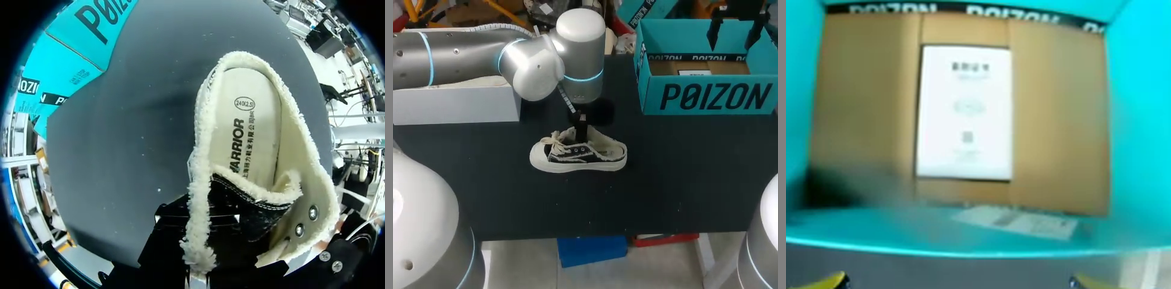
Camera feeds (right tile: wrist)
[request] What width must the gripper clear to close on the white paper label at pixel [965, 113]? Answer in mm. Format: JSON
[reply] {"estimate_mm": 112}
